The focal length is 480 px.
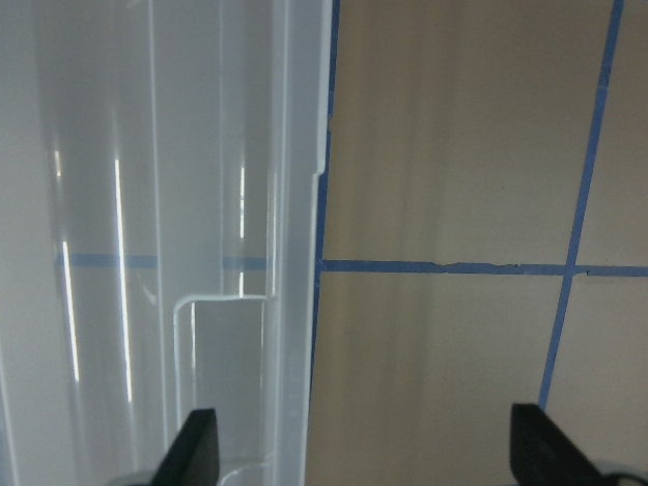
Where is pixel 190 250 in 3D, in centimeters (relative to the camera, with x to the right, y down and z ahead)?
(-10.3, 0.6, 37.2)

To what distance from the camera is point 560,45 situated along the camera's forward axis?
385mm

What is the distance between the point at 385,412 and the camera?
0.445 m

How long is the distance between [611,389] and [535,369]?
0.096 meters

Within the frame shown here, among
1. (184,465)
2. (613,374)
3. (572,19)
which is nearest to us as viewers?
(184,465)

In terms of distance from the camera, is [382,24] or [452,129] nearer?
[382,24]

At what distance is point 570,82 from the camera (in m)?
0.395

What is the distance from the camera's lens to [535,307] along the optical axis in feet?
1.464

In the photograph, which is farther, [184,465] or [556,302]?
[556,302]

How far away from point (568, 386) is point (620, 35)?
0.324 meters

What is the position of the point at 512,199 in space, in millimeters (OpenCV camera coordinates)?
(162, -37, 413)

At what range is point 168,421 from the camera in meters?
0.406

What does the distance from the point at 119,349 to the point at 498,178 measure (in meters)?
0.339

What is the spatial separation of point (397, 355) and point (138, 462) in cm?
24.1

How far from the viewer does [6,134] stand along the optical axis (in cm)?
32.8

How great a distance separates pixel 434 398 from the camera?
451 mm

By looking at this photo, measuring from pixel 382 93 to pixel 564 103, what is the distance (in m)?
0.158

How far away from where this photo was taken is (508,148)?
400 mm

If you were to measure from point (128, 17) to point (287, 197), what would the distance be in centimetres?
22.6

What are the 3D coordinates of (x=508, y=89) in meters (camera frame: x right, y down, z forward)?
(0.148, -0.123, 0.387)

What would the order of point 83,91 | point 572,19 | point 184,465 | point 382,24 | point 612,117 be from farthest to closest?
point 612,117, point 572,19, point 382,24, point 83,91, point 184,465

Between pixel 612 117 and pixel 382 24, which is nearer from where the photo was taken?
pixel 382 24

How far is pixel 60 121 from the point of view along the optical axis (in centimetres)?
33.3
